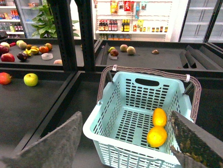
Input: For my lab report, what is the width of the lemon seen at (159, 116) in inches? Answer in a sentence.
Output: The span of the lemon seen at (159, 116) from edge to edge is 2.3 in.
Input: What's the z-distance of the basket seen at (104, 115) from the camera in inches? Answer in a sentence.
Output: The camera depth at the basket seen at (104, 115) is 19.1 in.
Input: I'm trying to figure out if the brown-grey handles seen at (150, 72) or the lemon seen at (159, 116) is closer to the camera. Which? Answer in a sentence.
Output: In the depth comparison of the brown-grey handles seen at (150, 72) and the lemon seen at (159, 116), the closer one is the brown-grey handles.
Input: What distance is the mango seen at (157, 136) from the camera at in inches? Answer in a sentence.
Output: The estimated depth of the mango seen at (157, 136) from the camera is 20.0 in.
